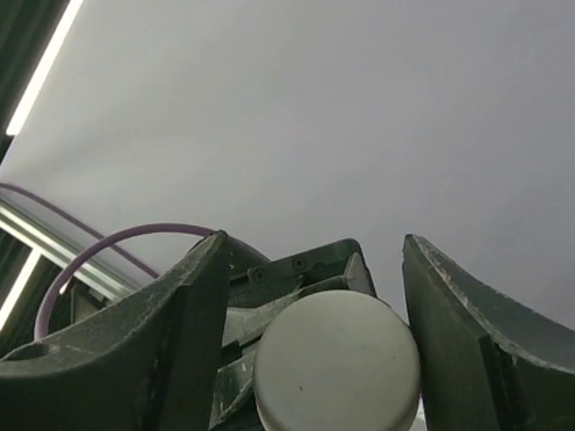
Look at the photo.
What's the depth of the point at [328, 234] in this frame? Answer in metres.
roughly 0.764 metres

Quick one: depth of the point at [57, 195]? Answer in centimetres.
roughly 84.0 centimetres

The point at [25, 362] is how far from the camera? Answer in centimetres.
roughly 7.0 centimetres

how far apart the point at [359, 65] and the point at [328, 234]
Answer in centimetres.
roughly 24.0 centimetres

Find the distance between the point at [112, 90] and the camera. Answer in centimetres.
roughly 78.6 centimetres

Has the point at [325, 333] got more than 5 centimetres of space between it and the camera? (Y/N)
Y

